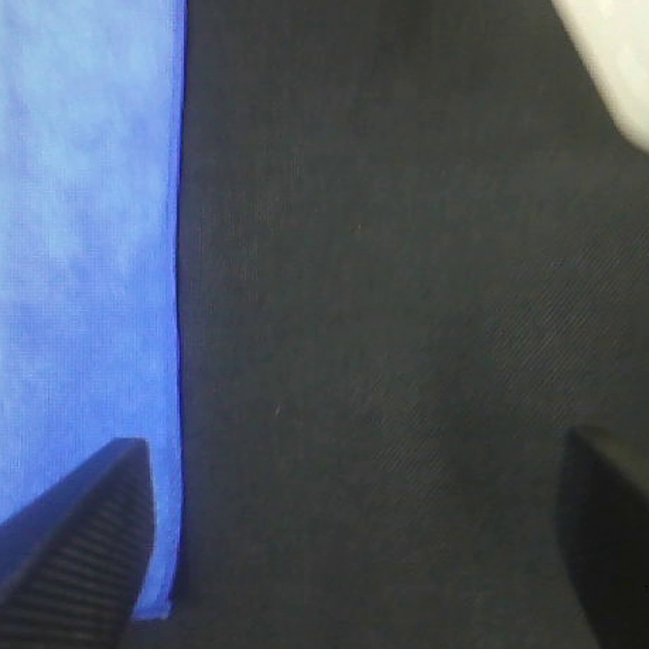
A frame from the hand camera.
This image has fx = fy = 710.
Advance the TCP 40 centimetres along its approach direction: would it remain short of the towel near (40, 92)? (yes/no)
No
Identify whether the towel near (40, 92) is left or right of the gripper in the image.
Aligning the TCP with the towel near (40, 92) requires a shift to the left.
